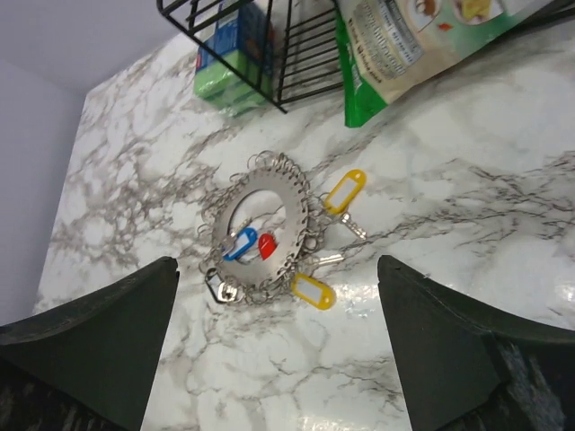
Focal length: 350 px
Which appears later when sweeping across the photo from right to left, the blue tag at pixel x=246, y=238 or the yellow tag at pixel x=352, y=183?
The blue tag.
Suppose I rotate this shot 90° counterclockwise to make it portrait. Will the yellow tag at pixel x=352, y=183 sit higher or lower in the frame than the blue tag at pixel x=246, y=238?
Higher.
